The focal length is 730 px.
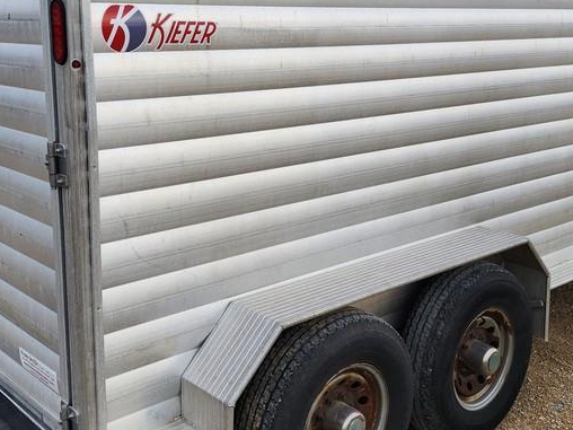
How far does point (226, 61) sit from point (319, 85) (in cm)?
50

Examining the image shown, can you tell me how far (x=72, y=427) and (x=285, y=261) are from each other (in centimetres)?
103

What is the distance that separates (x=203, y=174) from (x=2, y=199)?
2.91ft

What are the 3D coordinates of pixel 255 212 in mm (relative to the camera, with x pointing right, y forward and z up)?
(-125, 2945, 13)

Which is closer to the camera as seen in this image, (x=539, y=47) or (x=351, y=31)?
(x=351, y=31)

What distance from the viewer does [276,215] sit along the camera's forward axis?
3.03 m

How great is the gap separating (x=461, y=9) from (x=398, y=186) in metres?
0.97

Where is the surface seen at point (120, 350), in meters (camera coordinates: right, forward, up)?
(-0.59, 2.66, -0.47)

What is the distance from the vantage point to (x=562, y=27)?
4185 millimetres

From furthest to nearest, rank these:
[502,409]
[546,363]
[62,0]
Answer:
[546,363]
[502,409]
[62,0]

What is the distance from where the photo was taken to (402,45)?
3.35 m

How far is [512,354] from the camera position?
394cm

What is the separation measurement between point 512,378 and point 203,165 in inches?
87.5

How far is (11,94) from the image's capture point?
9.08ft

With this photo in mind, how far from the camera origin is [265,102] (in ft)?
9.42

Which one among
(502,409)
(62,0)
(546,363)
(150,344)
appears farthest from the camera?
(546,363)

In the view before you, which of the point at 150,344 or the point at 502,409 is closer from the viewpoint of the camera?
the point at 150,344

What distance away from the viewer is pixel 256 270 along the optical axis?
303 cm

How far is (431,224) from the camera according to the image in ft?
12.2

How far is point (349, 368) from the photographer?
123 inches

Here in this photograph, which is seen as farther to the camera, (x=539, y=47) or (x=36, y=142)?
(x=539, y=47)

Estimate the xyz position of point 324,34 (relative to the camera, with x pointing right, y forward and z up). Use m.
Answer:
(0.16, 3.01, 0.76)

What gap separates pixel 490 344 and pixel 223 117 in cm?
204
